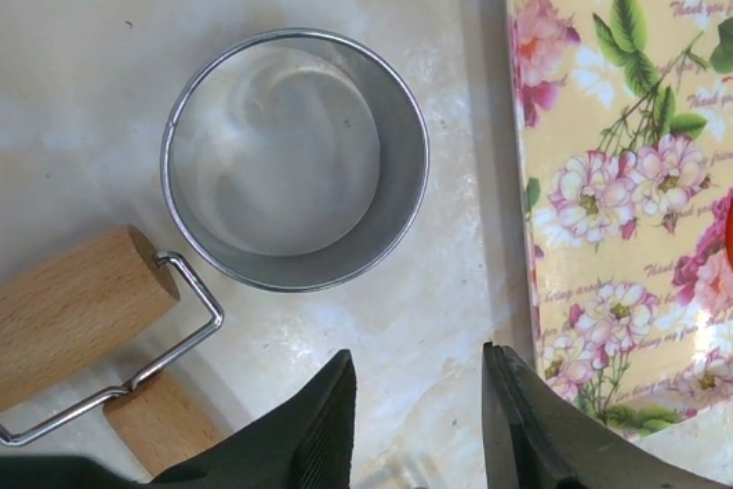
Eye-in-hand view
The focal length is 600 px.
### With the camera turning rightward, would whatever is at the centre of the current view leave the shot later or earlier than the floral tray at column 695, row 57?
Earlier

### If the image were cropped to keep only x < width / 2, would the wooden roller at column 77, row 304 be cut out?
No

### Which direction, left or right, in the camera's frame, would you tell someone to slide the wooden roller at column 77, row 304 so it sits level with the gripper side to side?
Right

